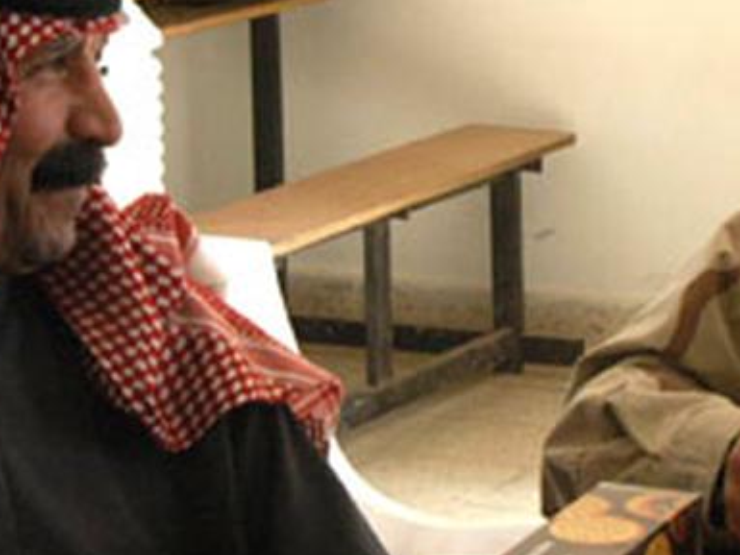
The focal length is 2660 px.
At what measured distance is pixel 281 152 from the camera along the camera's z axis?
598 cm

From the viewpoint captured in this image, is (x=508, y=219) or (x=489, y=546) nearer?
(x=489, y=546)

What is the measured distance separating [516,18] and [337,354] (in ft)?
2.84

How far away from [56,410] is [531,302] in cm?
364

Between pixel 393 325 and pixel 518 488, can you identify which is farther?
pixel 393 325

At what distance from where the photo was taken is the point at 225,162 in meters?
6.13

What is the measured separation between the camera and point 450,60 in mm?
5882

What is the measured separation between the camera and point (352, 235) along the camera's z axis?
20.0ft

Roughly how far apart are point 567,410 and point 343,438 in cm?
307

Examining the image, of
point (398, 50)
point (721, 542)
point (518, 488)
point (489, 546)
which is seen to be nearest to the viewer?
point (721, 542)

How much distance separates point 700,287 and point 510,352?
3.44 m

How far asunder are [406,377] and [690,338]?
312 centimetres

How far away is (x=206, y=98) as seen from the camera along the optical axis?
20.1ft

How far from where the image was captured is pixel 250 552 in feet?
7.76

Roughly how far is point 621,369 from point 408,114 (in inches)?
144

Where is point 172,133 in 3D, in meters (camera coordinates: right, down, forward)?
(-0.45, -0.33, 6.09)

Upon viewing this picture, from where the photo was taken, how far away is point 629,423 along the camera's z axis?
89.0 inches

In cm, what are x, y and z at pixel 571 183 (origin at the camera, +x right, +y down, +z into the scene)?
(44, -21, 580)

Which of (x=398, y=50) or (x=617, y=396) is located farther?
(x=398, y=50)

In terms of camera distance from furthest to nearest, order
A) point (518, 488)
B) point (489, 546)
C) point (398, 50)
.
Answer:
1. point (398, 50)
2. point (518, 488)
3. point (489, 546)

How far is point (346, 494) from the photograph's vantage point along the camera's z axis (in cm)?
239

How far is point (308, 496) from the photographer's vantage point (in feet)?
7.74

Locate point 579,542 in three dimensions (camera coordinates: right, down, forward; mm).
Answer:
(150, 190, 1902)
